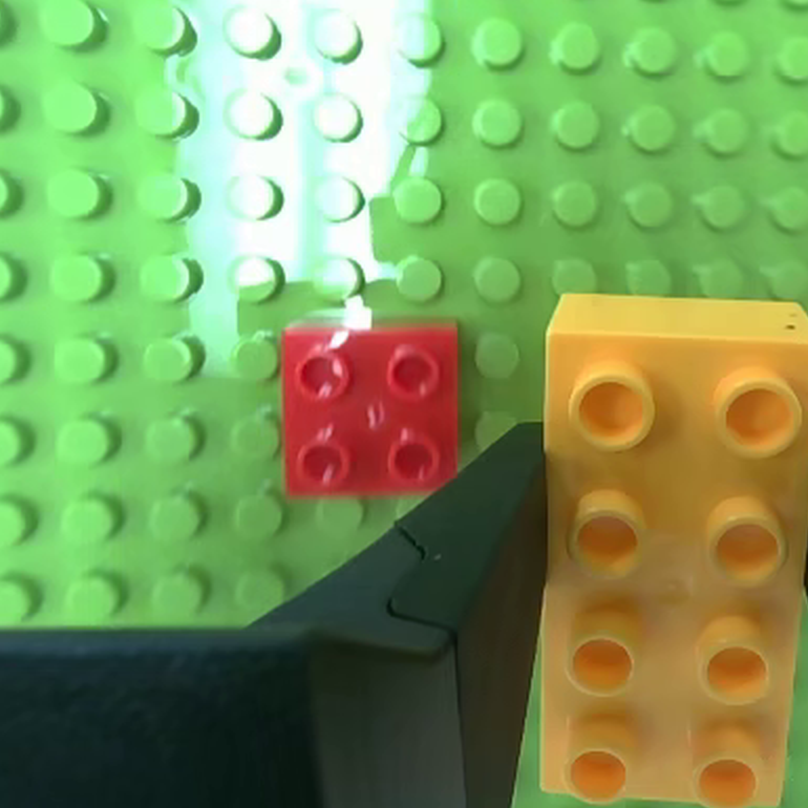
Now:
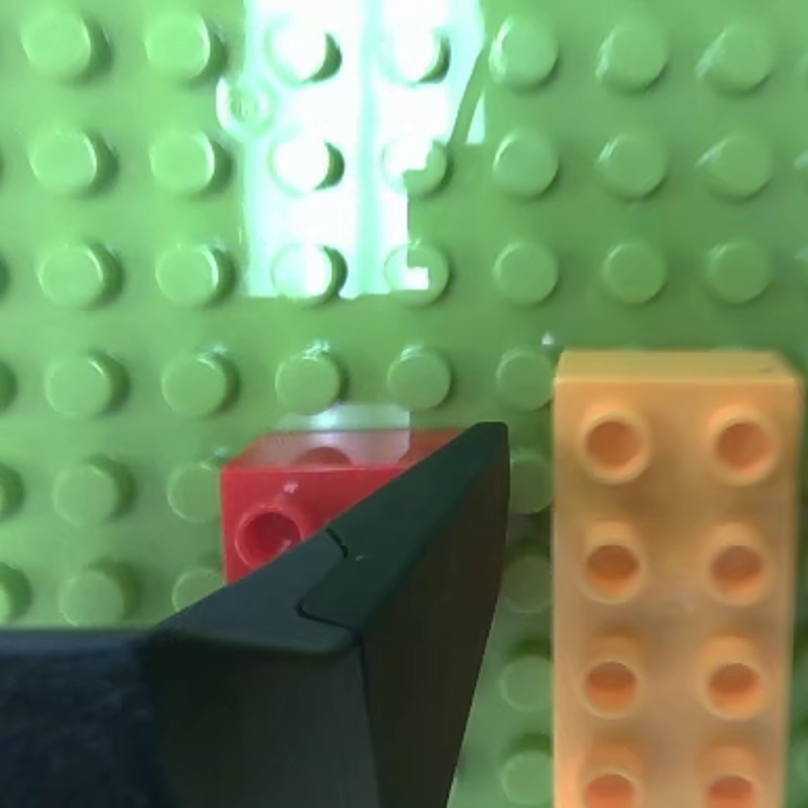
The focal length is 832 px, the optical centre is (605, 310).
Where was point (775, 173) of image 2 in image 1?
[677, 134]
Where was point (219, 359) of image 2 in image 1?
[268, 261]
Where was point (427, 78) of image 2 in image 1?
[428, 58]
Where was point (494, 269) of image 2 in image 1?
[474, 198]
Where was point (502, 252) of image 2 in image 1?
[480, 186]
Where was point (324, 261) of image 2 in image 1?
[350, 189]
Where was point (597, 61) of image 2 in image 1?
[550, 51]
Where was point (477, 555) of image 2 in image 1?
on the gripper
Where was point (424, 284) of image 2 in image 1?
[424, 208]
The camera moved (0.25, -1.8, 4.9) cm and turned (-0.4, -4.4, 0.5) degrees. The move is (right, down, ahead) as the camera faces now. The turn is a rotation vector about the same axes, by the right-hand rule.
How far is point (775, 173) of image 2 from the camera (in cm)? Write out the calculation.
Same point in image 1: (677, 134)
Lens distortion: small
With the camera's turn undone = (677, 134) rotated by (0.4, 4.4, -0.5) degrees = (741, 125)
Disparity in y = 125 − 173 = -48 px
Pixels from centre = 125 − 310 = -185 px
Depth = (focal length × move down − pixels from centre × move ahead) ÷ disparity = (832 × (-1.8) − (-185) × 4.9) ÷ (-48) = (-1497.6 − (-906.5)) ÷ (-48) = -591.1 ÷ (-48) = 12.3 cm
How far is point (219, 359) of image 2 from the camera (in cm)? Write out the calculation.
Same point in image 1: (268, 261)
Lens distortion: small
With the camera's turn undone = (268, 261) rotated by (0.4, 4.4, -0.5) degrees = (340, 259)
Disparity in x = 340 − 219 = 121 px
Pixels from centre = 340 − 605 = -265 px
Depth = (focal length × move right − pixels from centre × move ahead) ÷ disparity = (832 × 0.25 − (-265) × 4.9) ÷ 121 = (208 − (-1298.5)) ÷ 121 = 1506.5 ÷ 121 = 12.5 cm
